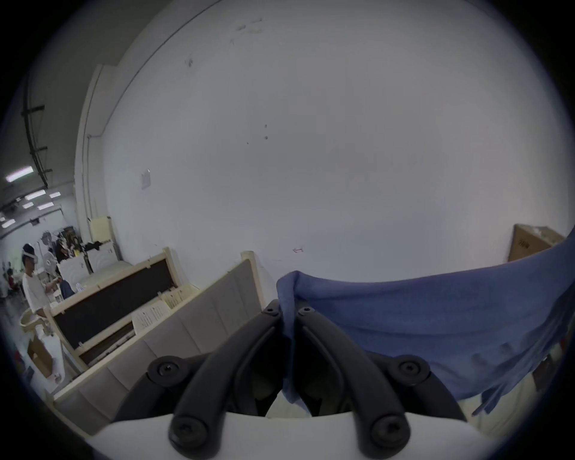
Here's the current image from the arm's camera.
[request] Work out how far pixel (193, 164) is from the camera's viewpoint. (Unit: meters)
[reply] 0.906 metres.
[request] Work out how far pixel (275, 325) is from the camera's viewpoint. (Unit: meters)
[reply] 0.078 metres.
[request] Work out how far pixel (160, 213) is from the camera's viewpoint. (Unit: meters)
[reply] 1.170 metres.
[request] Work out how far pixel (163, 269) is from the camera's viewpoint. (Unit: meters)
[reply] 1.130 metres.
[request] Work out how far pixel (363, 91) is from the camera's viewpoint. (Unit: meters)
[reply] 0.501 metres.
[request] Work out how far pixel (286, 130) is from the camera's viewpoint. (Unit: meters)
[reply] 0.671 metres.
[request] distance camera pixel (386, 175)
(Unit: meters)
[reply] 0.582 metres.
